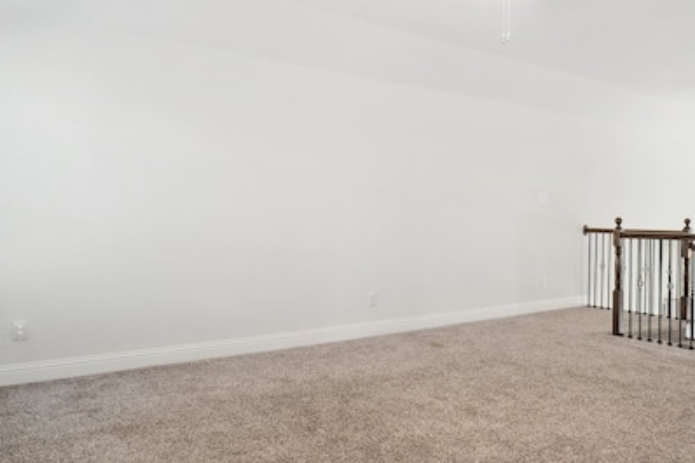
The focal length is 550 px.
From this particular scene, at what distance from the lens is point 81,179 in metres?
4.00

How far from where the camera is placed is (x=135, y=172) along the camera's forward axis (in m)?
4.16

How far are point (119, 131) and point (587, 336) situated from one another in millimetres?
4136

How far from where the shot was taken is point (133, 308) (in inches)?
165

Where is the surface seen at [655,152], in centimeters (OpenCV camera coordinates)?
(425, -109, 717)

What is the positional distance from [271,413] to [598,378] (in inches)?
83.1

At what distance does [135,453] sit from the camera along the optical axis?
2.66 meters

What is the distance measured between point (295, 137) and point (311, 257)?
3.37ft

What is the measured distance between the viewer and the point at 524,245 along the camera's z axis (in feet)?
19.9

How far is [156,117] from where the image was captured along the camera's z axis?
421cm

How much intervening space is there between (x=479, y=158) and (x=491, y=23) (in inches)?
67.7

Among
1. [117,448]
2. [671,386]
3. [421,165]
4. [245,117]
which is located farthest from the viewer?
[421,165]

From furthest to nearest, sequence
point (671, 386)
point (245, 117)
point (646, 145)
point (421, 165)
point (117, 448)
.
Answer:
point (646, 145), point (421, 165), point (245, 117), point (671, 386), point (117, 448)

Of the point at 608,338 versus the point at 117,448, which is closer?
the point at 117,448

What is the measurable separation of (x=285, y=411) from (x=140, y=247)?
5.83 ft

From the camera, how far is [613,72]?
17.8 feet

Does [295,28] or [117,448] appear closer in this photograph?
[117,448]

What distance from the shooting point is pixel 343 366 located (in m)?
4.06

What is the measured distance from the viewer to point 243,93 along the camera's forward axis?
452 centimetres

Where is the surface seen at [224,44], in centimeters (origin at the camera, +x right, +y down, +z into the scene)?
(-90, -140, 435)

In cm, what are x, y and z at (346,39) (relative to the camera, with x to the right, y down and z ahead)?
(1, -154, 451)

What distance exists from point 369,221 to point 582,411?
272 cm

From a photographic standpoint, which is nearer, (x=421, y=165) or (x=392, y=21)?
(x=392, y=21)
